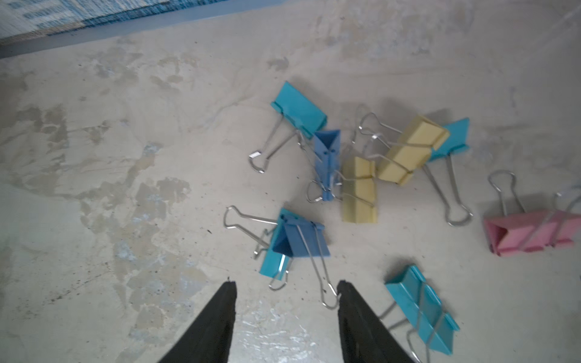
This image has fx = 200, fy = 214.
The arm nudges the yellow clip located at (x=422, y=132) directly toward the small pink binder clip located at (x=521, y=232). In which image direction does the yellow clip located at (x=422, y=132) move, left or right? right
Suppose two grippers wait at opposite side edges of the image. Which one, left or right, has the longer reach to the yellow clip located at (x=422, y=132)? left
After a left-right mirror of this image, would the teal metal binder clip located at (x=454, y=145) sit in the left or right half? left
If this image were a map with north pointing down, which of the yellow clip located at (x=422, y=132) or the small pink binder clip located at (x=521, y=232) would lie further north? the small pink binder clip
